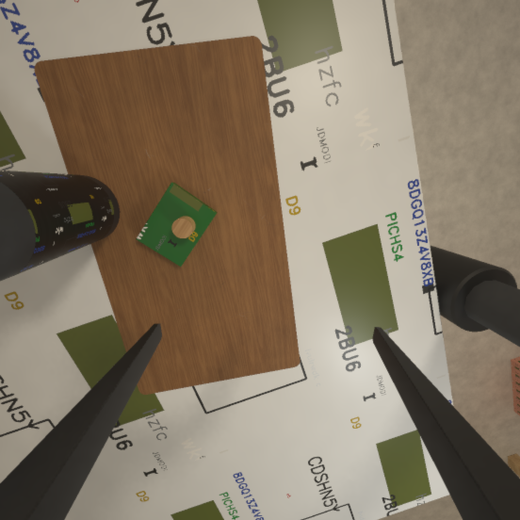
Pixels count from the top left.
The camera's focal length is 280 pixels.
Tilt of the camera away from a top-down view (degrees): 16
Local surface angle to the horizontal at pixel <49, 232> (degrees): 90
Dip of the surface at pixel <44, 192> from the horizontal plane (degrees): 90
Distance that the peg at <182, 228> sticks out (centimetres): 2.2
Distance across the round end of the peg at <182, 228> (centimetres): 2.0
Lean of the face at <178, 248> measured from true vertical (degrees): 90
